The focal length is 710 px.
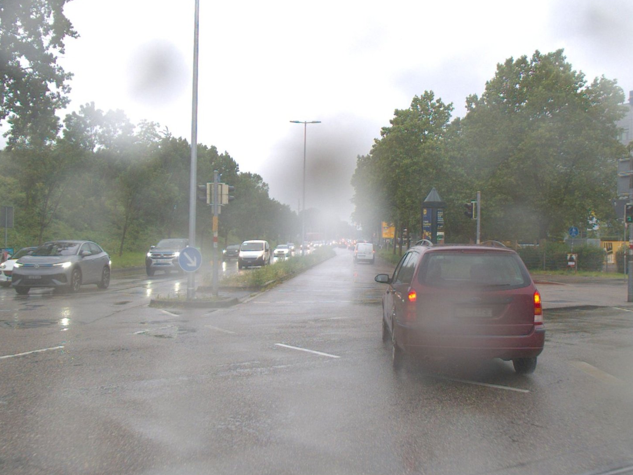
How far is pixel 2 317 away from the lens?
46.1ft

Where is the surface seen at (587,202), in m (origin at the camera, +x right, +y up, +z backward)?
(19.18, 2.37, -50.22)

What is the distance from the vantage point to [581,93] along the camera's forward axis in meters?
54.3

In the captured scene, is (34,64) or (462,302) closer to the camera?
(462,302)

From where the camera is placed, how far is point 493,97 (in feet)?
179

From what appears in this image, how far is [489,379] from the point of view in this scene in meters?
7.33

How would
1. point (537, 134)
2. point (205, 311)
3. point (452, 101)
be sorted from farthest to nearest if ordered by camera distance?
1. point (452, 101)
2. point (537, 134)
3. point (205, 311)

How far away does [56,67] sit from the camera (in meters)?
35.6

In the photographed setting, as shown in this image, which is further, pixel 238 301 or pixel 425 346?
pixel 238 301

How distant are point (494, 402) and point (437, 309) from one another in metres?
1.04

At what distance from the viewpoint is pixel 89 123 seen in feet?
212

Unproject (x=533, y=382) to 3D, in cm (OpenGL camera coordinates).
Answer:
(223, -141, -730)

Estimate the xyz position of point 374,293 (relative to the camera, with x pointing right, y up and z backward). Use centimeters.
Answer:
(61, -55, -741)

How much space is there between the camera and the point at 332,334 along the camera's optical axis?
11589mm

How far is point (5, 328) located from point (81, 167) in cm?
3054

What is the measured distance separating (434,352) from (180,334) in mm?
11076

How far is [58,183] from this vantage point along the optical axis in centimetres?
4278

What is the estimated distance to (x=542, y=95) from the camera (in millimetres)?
51146

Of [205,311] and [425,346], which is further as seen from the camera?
[205,311]

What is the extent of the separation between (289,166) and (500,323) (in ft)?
35.7

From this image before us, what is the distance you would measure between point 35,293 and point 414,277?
17272mm

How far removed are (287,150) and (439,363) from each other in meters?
10.9

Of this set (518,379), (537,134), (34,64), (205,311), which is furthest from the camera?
(537,134)
